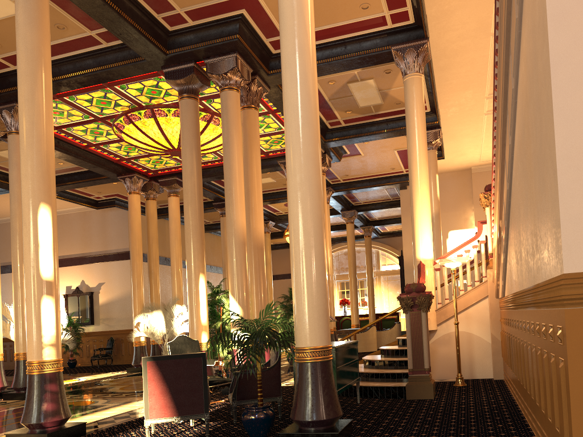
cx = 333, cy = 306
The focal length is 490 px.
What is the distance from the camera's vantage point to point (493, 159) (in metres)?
6.90

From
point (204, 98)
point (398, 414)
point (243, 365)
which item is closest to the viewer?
point (243, 365)

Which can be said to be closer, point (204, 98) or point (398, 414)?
point (398, 414)

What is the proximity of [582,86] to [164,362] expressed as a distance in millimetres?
4267

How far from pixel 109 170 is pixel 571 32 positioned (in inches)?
554

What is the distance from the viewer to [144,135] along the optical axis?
11.5 meters

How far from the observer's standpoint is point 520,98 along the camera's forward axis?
4.25 m

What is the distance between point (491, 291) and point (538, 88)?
17.2 ft

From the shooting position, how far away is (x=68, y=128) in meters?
11.9

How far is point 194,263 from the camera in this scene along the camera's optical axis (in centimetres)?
885

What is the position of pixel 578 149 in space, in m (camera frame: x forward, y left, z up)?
(2.84, -1.41, 0.90)

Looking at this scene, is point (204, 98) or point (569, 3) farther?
point (204, 98)

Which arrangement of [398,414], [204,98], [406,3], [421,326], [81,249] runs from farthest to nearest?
[81,249]
[204,98]
[406,3]
[421,326]
[398,414]

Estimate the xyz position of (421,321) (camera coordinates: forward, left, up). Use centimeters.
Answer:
(685, -126, -20)

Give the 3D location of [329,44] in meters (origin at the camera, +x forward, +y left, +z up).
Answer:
(8.96, 0.08, 4.75)

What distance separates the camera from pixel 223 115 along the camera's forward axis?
8.74 meters

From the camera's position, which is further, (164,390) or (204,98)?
(204,98)

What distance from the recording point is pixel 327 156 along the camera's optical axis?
14.0 meters

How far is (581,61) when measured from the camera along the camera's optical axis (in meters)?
2.84

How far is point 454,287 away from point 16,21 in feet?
22.0

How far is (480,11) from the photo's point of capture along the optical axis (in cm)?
854

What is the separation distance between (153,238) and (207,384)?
459 inches

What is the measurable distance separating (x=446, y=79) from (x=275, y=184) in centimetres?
832
